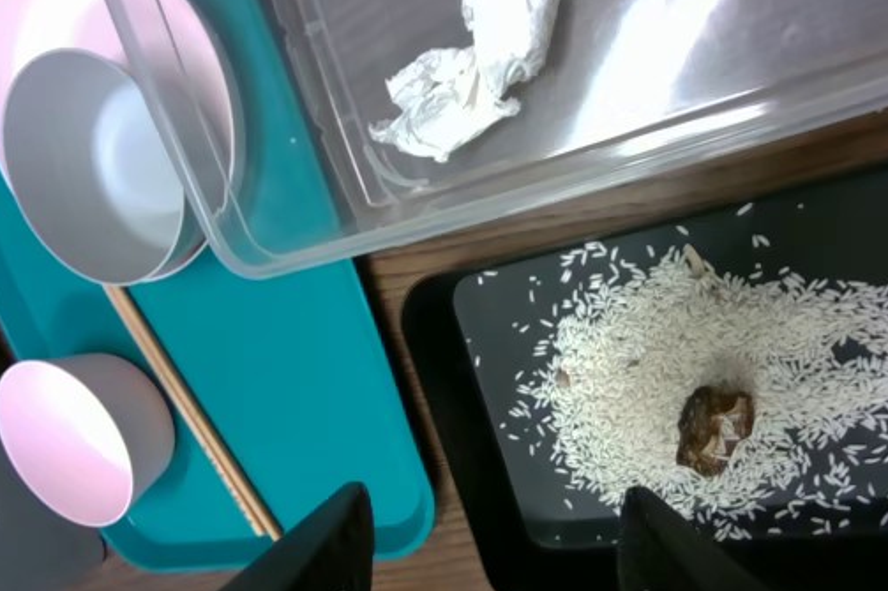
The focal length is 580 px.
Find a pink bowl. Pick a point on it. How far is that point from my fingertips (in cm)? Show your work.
Where the fingertips would meet: at (491, 516), depth ~ 9.5 cm
Pink bowl: at (83, 420), depth ~ 39.9 cm
Forward = object depth - fingertip depth = 39.9 - 9.5 = 30.4 cm
Right of the fingertips ~ -28.8 cm
Down from the fingertips ~ 4.6 cm
Distance = sqrt(forward**2 + right**2 + down**2) = sqrt(30.4**2 + (-28.8)**2 + 4.6**2) = 42.1 cm
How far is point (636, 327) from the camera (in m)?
0.276
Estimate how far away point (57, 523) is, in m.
0.441
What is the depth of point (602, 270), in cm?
27.4
